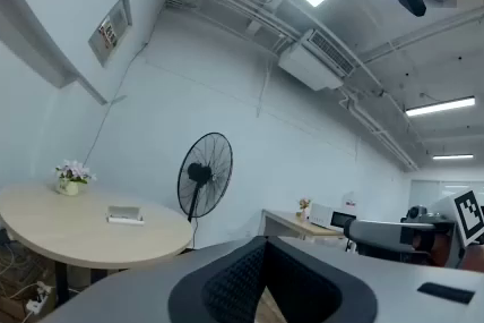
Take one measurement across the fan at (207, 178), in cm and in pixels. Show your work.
Physical size ≈ 46.3 cm
Opposite edges: (180, 167), (226, 186)
Size in pixels = √((226 − 180)² + (186 − 167)²) = 50 px
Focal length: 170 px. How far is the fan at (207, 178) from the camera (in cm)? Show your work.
Distance = focal length × physical size ÷ size in pixels = 170 × 46.3 ÷ 50 = 157.4 cm
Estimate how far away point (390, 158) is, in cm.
483.1
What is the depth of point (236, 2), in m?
1.815
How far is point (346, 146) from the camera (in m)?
3.586
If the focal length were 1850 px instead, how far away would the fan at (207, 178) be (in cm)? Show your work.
Distance = focal length × physical size ÷ size in pixels = 1850 × 46.3 ÷ 50 = 1713.1 cm
